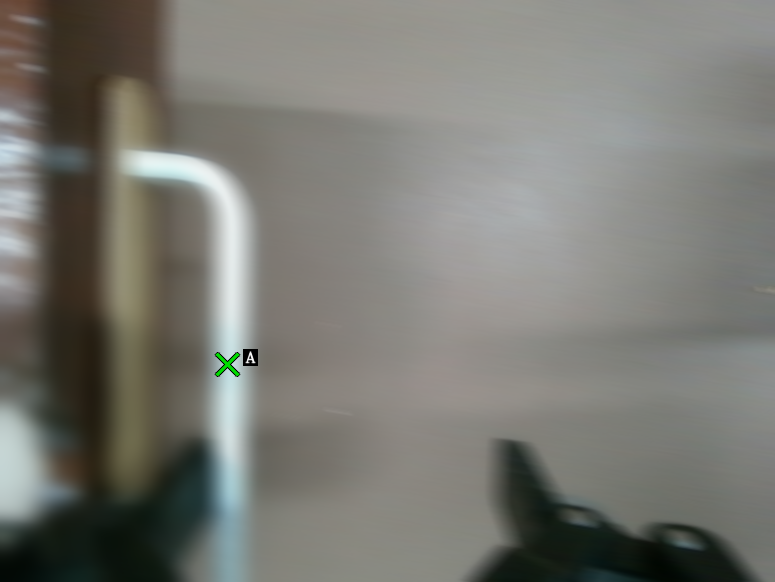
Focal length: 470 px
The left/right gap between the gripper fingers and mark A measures 3.6 cm to the left.
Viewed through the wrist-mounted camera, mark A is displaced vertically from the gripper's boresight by 4.6 cm up.
